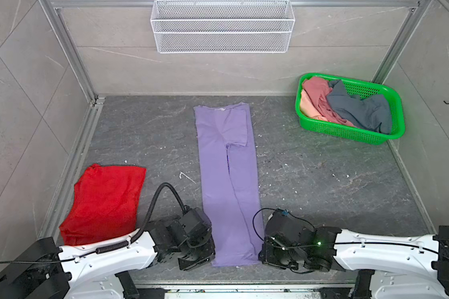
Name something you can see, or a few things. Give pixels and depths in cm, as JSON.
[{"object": "dark grey t shirt", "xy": [373, 110], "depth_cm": 109.0}, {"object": "pink t shirt", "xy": [314, 104], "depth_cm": 105.9}, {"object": "green plastic basket", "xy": [343, 108], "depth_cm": 105.8}, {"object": "white wire mesh shelf", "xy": [178, 29], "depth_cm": 89.5}]
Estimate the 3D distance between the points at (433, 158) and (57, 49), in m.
1.34
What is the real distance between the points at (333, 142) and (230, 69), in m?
0.48
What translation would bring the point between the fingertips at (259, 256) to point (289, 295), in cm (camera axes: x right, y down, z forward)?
7.1, 7.6, -5.3
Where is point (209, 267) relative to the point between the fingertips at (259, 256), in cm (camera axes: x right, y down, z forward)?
-14.3, 2.5, -1.1
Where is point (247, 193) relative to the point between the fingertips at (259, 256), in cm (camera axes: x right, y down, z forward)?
-2.3, -14.7, 12.1
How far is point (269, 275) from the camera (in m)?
0.80
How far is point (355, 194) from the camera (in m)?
0.95
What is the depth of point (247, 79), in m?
1.20
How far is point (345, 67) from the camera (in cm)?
116.3
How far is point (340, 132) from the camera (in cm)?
104.3
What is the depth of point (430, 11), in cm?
93.5
